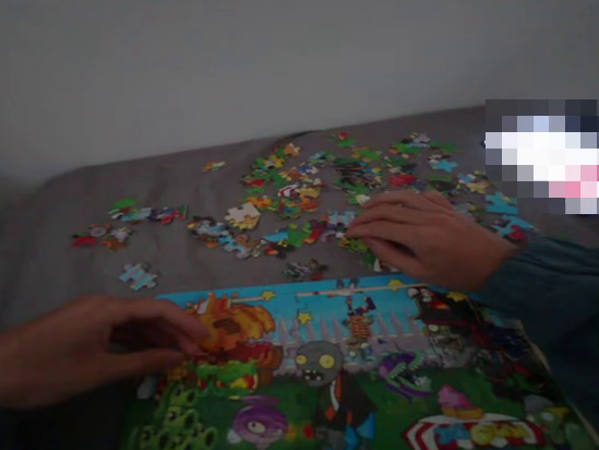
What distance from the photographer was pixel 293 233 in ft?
1.16

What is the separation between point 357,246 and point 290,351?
5.23 inches

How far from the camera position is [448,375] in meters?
0.25

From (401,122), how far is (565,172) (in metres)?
0.20

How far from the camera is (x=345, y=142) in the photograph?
44.9 cm

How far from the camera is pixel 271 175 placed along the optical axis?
0.41 metres

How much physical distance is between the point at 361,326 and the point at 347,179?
0.21 meters

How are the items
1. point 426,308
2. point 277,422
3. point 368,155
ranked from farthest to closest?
point 368,155 → point 426,308 → point 277,422

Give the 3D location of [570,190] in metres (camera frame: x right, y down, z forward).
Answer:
(0.269, -0.046, 0.361)

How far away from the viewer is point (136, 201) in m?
0.40

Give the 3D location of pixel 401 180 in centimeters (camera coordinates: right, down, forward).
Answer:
(11.5, -6.8, 39.8)

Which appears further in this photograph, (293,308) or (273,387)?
(293,308)

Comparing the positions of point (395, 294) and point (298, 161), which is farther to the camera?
point (298, 161)

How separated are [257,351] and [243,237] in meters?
0.14

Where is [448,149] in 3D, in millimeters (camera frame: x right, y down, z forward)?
(181, -123, 428)

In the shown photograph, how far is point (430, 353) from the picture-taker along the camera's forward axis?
264 mm

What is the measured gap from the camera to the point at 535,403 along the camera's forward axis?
0.783ft

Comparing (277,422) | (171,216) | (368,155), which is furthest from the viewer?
(368,155)

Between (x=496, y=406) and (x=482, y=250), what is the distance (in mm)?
130

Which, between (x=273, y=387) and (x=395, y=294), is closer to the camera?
(x=273, y=387)

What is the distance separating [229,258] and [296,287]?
0.08m

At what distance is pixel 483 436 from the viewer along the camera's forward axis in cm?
22.8

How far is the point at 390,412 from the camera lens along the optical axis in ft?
0.78
